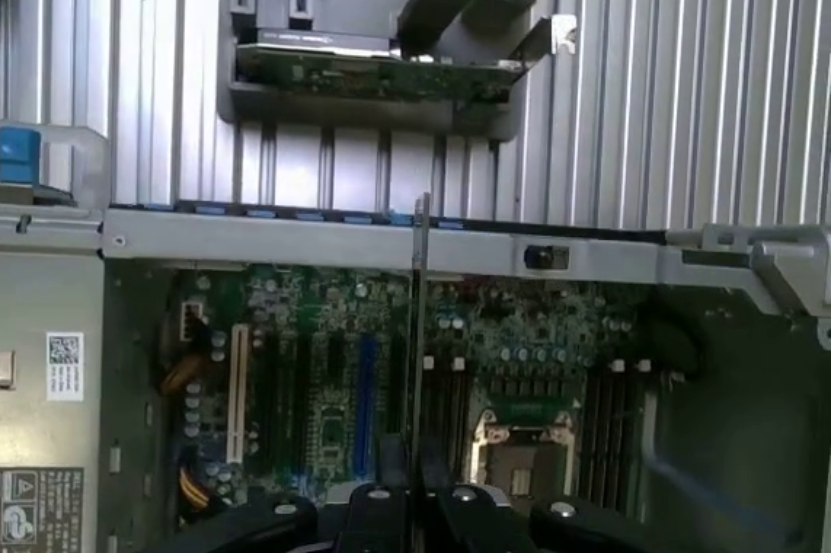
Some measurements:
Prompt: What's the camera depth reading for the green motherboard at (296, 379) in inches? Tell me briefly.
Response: The range from the camera to the green motherboard at (296, 379) is 14.6 inches.

